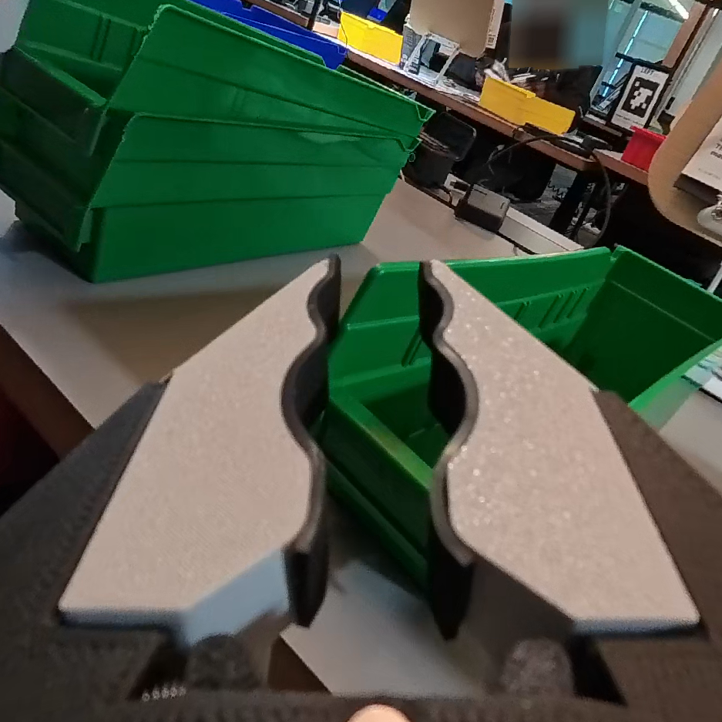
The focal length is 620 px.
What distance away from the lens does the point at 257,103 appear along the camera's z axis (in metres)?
0.344

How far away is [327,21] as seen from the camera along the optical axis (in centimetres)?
250.9

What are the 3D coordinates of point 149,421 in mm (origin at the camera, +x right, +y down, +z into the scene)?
(-30, 8, 89)

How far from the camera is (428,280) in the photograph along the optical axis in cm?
12.3

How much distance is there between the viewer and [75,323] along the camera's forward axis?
31.3cm

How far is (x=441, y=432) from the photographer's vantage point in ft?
1.087

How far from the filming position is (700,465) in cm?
42.2

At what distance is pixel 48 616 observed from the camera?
0.066 m

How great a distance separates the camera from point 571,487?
0.078 metres

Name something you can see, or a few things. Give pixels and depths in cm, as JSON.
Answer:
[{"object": "gripped bin", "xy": [219, 75], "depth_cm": 31.1}, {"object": "grey bench", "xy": [91, 332], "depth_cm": 31.0}]

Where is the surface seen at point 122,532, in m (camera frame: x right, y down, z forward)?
(-0.027, 0.019, 0.074)
